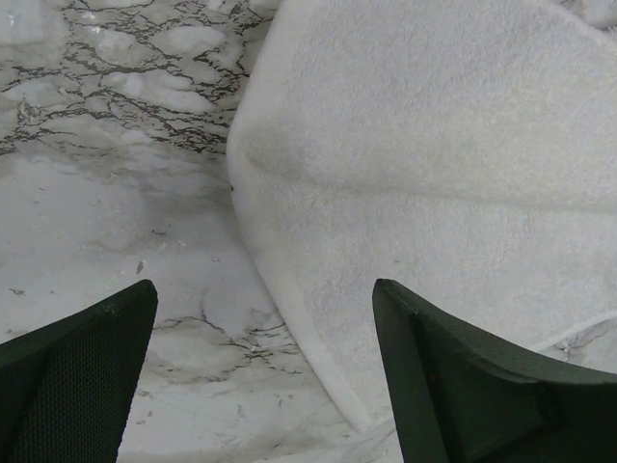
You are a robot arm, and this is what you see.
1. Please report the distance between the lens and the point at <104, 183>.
0.171 m
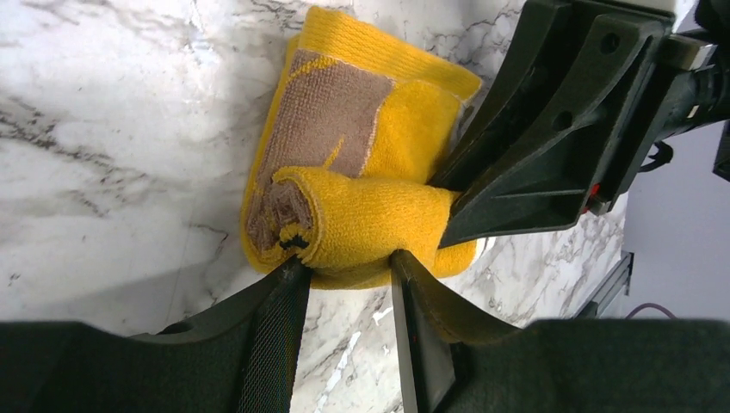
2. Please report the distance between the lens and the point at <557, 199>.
0.197 m
